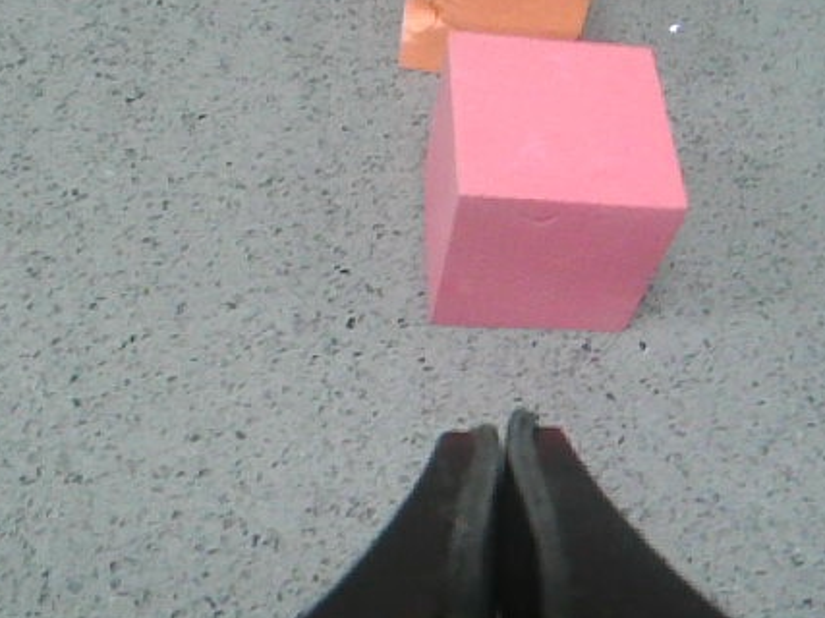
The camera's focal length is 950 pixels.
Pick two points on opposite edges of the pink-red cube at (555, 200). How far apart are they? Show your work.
True size ≈ 8.1 cm
Opposite edges: (551, 328), (561, 40)
Size in the image = √((561 - 551)² + (328 - 40)²) = 288 px
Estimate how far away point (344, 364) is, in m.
0.26
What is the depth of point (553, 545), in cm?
8.7
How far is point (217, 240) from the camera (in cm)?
27.8
